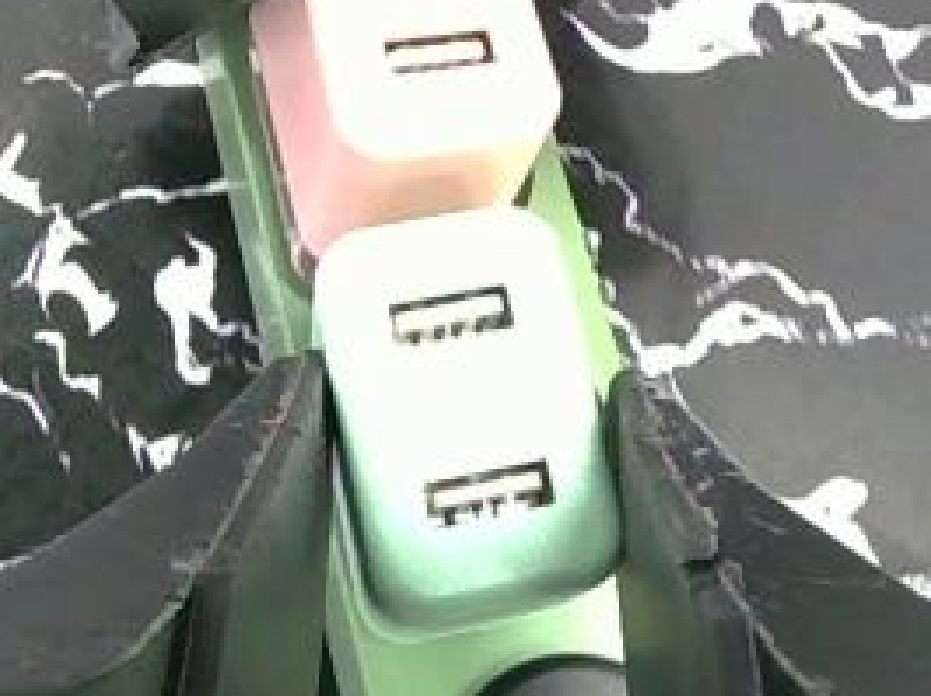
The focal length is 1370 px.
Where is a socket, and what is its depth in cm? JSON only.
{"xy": [481, 505], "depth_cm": 13.1}
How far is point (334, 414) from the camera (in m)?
0.137
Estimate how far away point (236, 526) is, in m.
0.098
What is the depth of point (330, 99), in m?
0.139
